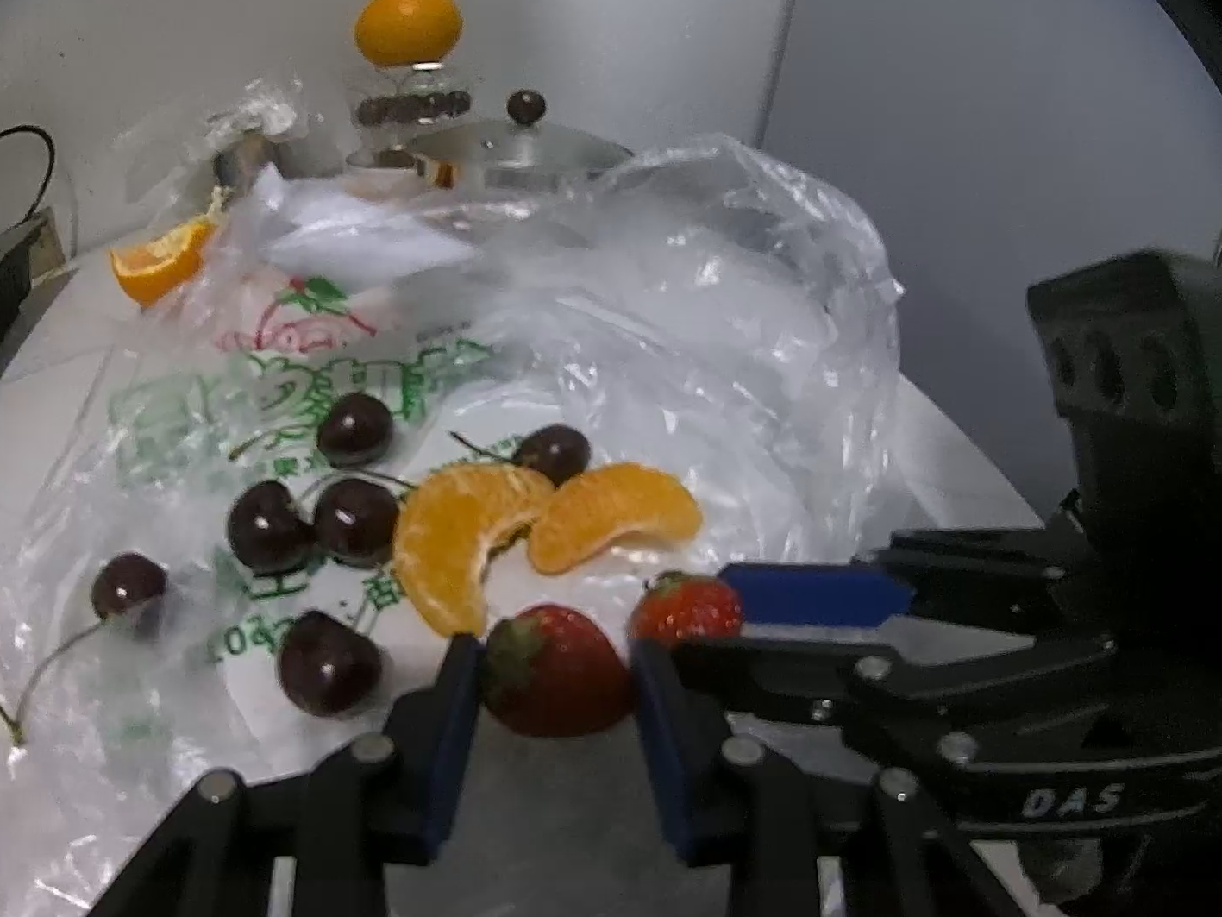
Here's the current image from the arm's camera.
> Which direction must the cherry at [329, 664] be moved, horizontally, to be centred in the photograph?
right
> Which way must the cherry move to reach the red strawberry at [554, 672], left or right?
right
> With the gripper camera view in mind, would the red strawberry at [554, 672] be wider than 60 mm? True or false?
False
